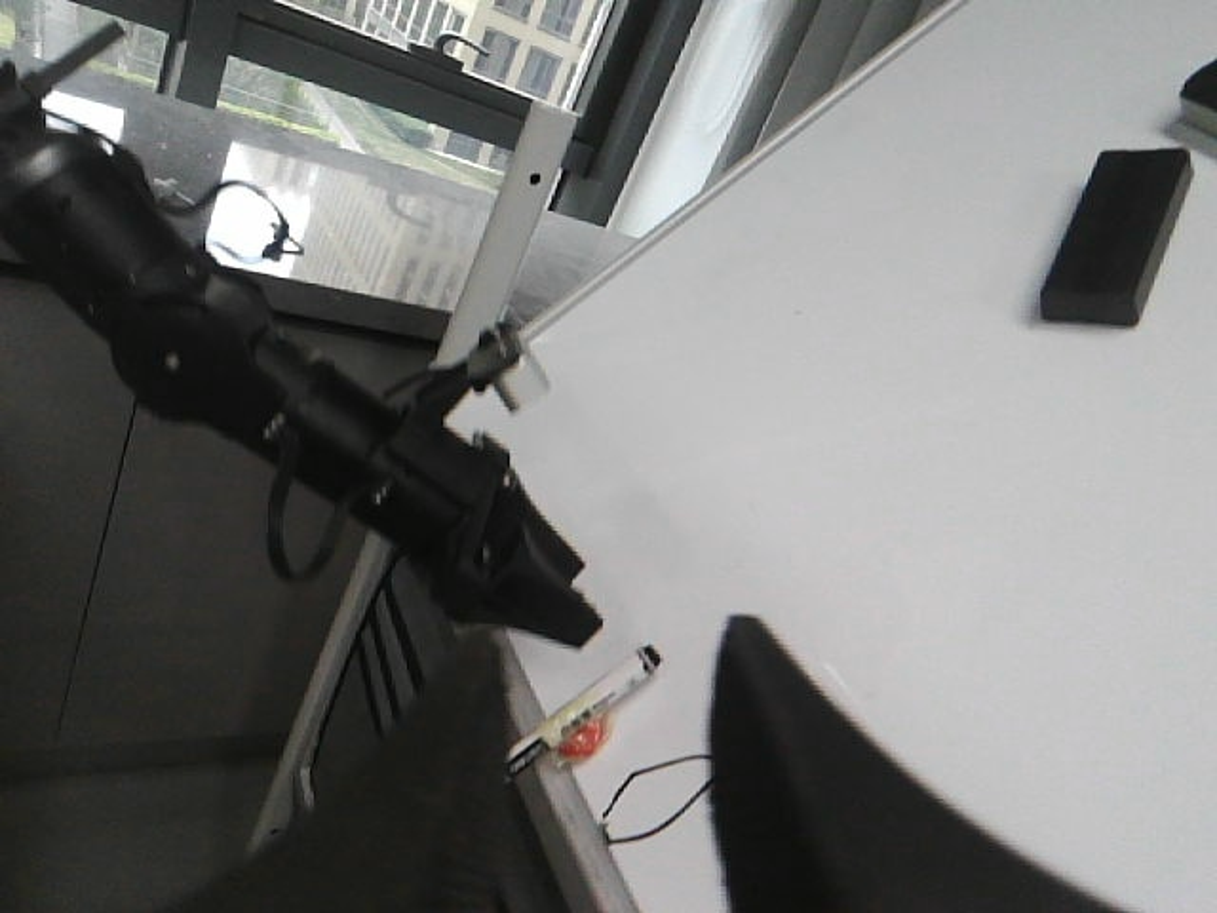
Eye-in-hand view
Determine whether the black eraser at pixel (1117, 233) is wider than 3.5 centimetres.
yes

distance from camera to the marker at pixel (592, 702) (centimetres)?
52.9 centimetres

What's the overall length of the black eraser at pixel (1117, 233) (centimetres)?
11.2 centimetres

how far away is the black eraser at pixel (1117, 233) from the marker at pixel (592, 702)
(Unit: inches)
15.5 inches

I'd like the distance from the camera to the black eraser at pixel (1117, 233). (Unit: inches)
20.5 inches

